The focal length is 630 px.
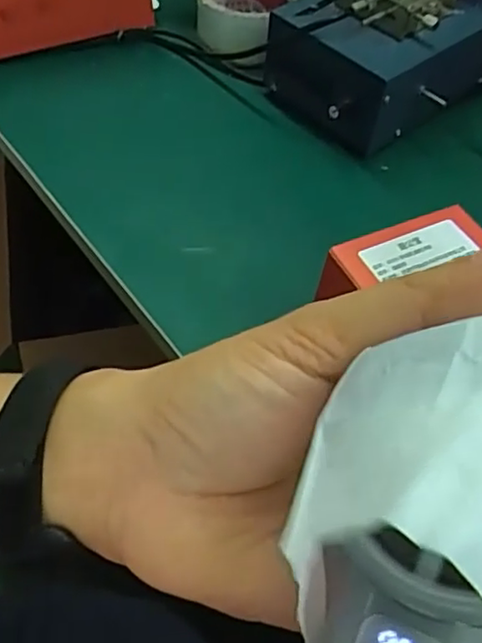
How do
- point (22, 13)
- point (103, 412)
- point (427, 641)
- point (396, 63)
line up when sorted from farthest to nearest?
point (22, 13)
point (396, 63)
point (103, 412)
point (427, 641)

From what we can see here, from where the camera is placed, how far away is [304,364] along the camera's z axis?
0.160 m

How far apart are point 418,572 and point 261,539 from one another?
5.6cm

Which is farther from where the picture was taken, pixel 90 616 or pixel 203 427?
pixel 90 616

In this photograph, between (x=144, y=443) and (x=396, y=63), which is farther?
(x=396, y=63)

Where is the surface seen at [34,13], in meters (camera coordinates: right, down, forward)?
(-0.167, -0.250, 0.508)

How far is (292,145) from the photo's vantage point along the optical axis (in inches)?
20.07

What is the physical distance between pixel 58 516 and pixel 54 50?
0.460 metres

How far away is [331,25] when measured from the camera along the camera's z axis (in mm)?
441

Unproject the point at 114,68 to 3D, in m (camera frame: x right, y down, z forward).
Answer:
(-0.109, -0.218, 0.538)

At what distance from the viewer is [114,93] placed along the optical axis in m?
0.530

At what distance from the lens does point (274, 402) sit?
0.160m

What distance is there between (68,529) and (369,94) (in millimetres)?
351

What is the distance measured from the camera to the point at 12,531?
0.193 metres

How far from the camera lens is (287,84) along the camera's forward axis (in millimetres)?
508

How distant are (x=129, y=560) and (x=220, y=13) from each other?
463 mm

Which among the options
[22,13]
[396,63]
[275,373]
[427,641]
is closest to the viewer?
[427,641]

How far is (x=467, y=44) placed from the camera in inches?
17.99

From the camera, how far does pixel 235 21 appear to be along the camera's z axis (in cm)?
51.5

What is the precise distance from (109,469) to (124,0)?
18.31 inches

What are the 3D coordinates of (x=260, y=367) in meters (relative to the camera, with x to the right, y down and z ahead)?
(0.005, 0.012, 0.162)

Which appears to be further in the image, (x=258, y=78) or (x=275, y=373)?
(x=258, y=78)

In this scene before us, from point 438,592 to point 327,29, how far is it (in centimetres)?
41.3
